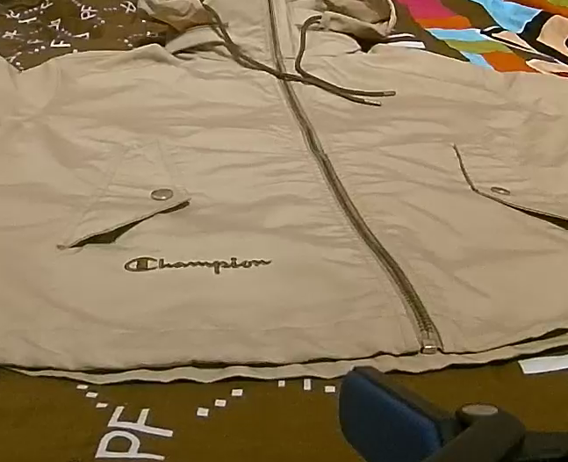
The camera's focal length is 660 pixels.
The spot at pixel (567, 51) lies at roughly 87 centimetres from the camera.
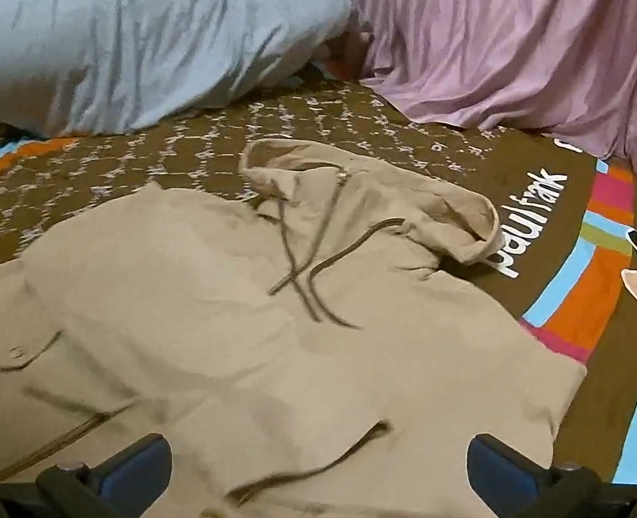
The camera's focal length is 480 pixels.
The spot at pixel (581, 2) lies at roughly 91 centimetres from the camera.
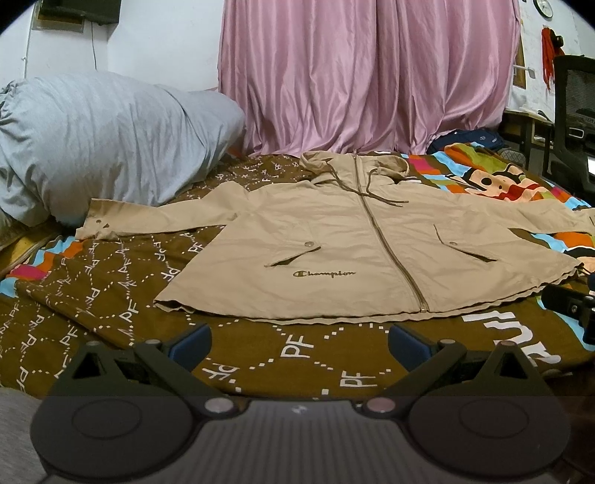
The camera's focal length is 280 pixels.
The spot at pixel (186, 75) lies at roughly 119 centimetres from the camera.
